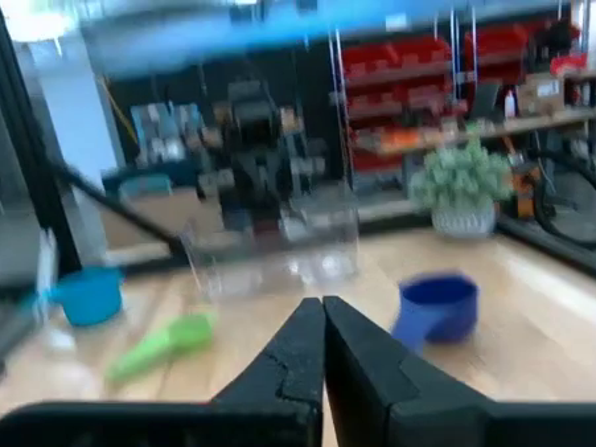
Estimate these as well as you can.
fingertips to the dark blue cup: Right 133 mm, down 143 mm, forward 242 mm
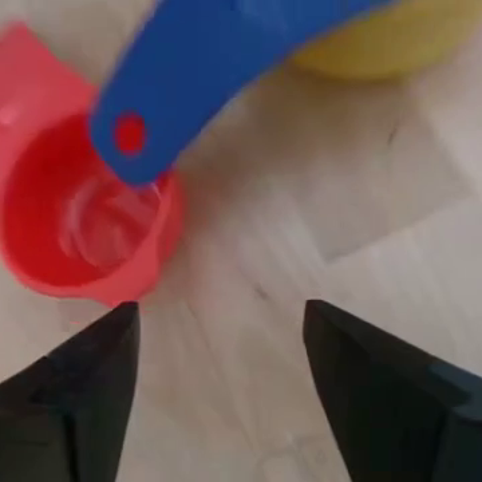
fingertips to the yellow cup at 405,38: Right 50 mm, up 67 mm, forward 33 mm
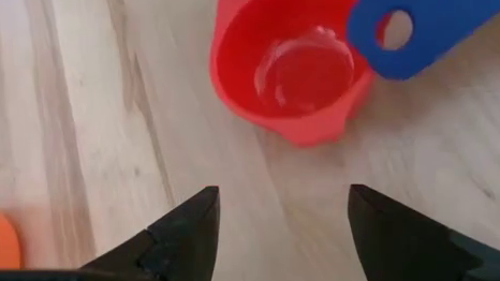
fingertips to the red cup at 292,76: Right 6 mm, up 31 mm, forward 43 mm
